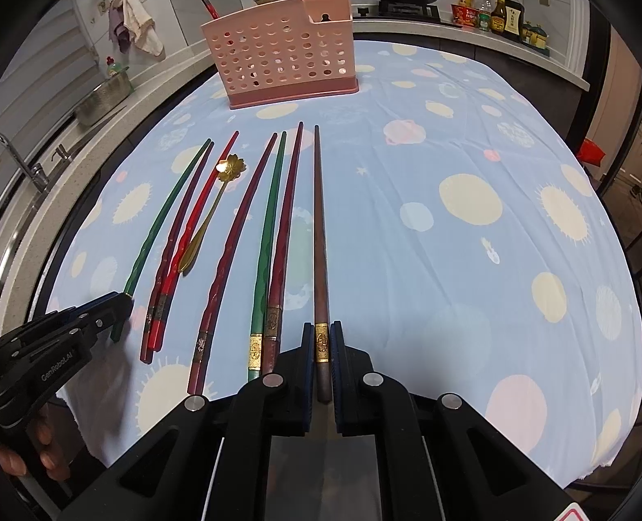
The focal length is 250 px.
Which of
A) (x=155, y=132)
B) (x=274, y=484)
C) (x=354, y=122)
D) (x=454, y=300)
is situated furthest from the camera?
(x=155, y=132)

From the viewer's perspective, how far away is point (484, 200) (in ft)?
0.518

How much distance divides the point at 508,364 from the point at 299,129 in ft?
0.857

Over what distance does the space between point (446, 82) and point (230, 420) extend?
1.462 feet

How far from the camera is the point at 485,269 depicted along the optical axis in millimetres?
131

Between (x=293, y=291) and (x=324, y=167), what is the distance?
0.356 ft

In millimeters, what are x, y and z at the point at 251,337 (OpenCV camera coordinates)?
(-38, 42, 130)

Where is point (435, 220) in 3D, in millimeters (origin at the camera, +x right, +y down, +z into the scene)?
(75, -27, 154)

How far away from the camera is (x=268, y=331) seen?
0.429ft

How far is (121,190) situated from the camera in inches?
9.92

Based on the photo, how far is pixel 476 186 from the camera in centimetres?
16.6

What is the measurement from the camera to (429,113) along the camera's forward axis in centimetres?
22.8

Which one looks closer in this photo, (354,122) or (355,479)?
(355,479)

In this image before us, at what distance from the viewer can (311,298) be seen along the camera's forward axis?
0.457 ft

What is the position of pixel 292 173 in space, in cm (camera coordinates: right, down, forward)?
(-2.3, -7.0, 19.6)

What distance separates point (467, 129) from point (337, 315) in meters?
0.235

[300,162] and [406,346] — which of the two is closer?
[406,346]

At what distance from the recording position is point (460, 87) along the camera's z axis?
27.3cm

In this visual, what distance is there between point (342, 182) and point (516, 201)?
143mm

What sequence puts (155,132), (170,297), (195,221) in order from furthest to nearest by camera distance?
(155,132) → (195,221) → (170,297)

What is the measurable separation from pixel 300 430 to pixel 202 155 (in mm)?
277

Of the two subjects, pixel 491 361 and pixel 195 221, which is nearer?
pixel 491 361

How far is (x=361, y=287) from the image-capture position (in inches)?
5.45
